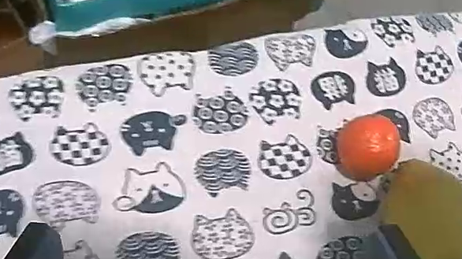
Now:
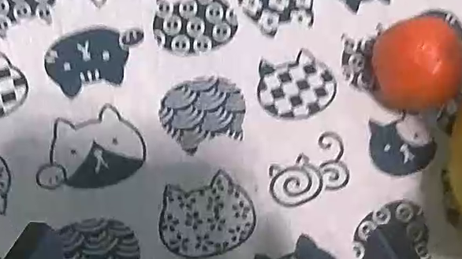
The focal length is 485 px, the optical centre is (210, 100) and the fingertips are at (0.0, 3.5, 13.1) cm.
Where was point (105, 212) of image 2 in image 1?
[158, 228]
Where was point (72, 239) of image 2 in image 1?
[136, 243]
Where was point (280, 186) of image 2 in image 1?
[270, 221]
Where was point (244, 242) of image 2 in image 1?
[245, 253]
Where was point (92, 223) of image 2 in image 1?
[149, 234]
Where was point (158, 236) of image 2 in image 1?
[191, 245]
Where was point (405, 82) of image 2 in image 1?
[357, 160]
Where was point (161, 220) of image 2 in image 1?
[193, 236]
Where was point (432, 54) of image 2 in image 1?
[377, 143]
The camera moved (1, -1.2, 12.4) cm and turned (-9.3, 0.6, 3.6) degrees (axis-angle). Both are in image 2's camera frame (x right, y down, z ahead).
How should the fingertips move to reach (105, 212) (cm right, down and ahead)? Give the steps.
In image 1: (158, 228)
Lens distortion: small
With the camera's turn undone = (158, 228) rotated by (9.3, -0.6, -3.6) degrees = (160, 150)
Disparity in y = 150 - 212 = -62 px
Pixels from centre = 150 - 100 = 50 px
Depth = (focal length * move down - pixels from centre * move ahead) / disparity = (485 * (-1.2) - 50 * 12.4) / (-62) = (-582 - 620) / (-62) = -1202 / (-62) = 19.4 cm
Right of the camera ~ -4.4 cm
Down from the camera ~ 4.6 cm
From the fingertips = (right, down, depth) - fingertips = (-4.4, 4.6, 19.4) - (0.0, 3.5, 13.1) = (-4.4, 1.1, 6.3) cm
Would closing now pinch that exact spot? no
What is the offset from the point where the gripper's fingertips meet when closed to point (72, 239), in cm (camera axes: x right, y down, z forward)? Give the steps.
In image 1: (136, 243)
Lens distortion: large, but it has little effect on this depth
With the camera's turn undone = (136, 243) rotated by (9.3, -0.6, -3.6) degrees = (140, 165)
Disparity in y = 165 - 239 = -74 px
Pixels from centre = 165 - 100 = 65 px
Depth = (focal length * move down - pixels from centre * move ahead) / disparity = (485 * (-1.2) - 65 * 12.4) / (-74) = (-582 - 806) / (-74) = -1388 / (-74) = 18.8 cm
Right of the camera ~ -5.7 cm
Down from the camera ~ 5.7 cm
From the fingertips = (right, down, depth) - fingertips = (-5.7, 5.7, 18.8) - (0.0, 3.5, 13.1) = (-5.7, 2.2, 5.7) cm
Would closing now pinch that exact spot? no
